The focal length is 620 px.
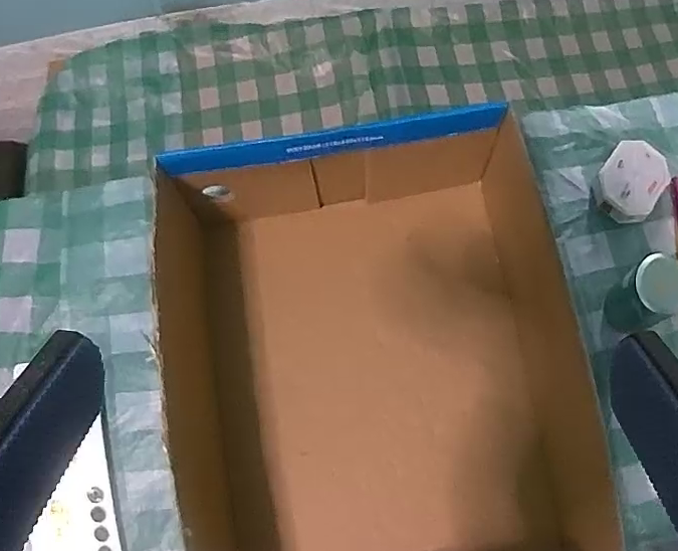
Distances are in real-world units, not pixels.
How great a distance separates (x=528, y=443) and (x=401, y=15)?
0.710 meters

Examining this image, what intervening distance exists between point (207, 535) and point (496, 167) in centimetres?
30.7

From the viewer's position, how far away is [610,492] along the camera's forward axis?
30.4 centimetres

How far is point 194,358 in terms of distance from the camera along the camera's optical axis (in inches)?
15.40

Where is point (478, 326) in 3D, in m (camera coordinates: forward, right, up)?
(0.438, 0.100, -0.038)

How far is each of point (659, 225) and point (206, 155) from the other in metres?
0.353

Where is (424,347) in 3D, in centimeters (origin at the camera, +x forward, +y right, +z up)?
(43.6, 6.0, -5.2)

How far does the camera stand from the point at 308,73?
2.932 feet

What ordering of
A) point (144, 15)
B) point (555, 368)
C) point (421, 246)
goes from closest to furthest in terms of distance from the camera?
point (555, 368)
point (421, 246)
point (144, 15)

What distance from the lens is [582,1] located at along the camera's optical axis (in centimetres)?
89.4

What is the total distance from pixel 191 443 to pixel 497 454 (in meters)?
0.206

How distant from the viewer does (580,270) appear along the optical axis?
1.463 ft

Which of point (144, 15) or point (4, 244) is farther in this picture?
point (144, 15)

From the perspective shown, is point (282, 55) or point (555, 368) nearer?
point (555, 368)

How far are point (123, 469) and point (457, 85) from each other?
70.9cm

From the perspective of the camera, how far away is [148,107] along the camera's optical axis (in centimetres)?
90.0

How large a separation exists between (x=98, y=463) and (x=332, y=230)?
250 millimetres

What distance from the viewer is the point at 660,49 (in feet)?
2.867

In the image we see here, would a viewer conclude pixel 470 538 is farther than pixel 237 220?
No

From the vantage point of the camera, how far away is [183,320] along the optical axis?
0.384 m

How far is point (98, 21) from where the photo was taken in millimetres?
874

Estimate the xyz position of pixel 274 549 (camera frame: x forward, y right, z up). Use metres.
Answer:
(0.398, -0.044, -0.192)

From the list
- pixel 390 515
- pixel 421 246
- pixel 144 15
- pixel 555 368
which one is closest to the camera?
pixel 555 368
